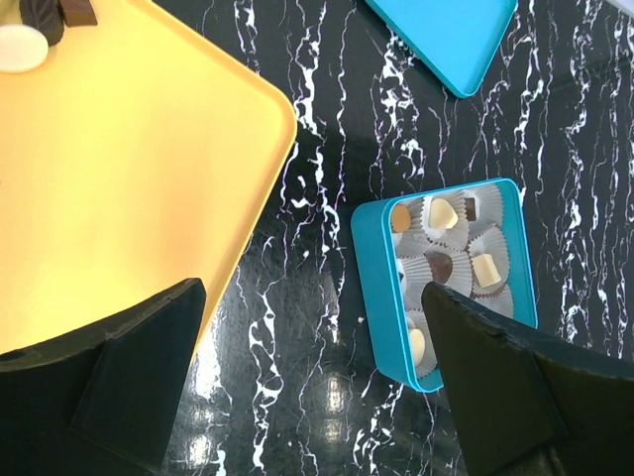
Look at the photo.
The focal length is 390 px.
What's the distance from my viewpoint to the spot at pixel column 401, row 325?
348 mm
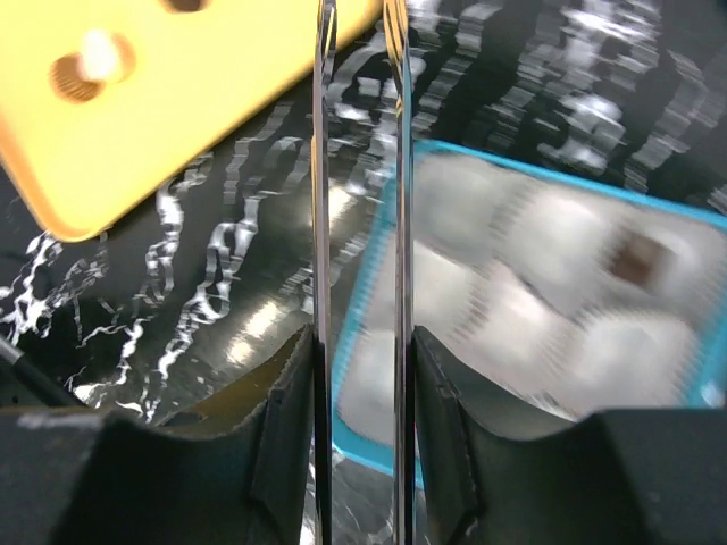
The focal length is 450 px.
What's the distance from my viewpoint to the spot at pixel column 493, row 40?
274 mm
